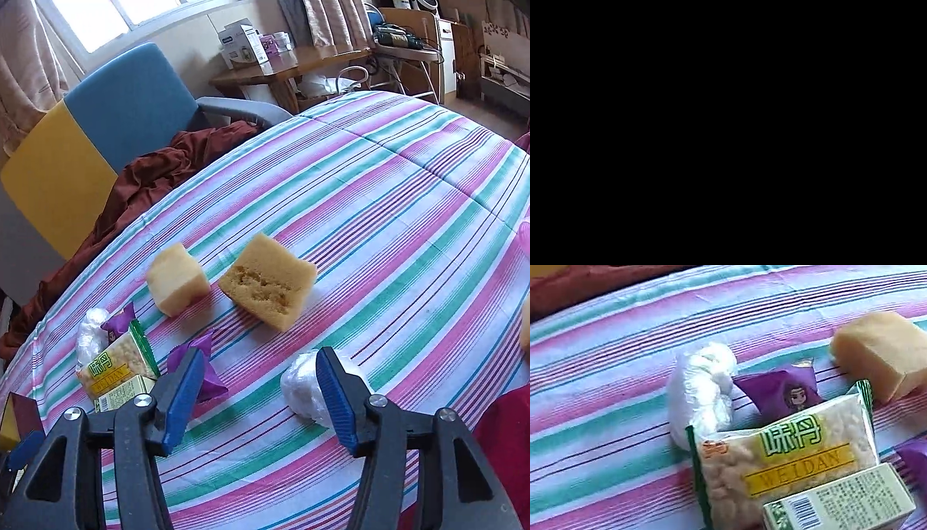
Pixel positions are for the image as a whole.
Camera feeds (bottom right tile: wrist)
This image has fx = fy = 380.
The width of the white plastic wad @ (700, 392) is 1.6 inches.
Measured from the camera, the farther of the purple packet @ (780, 396) and the Weidan snack bag @ (786, 466) is the purple packet.
A straight line from the purple packet @ (780, 396) to the Weidan snack bag @ (786, 466) would be 2.0 inches long.
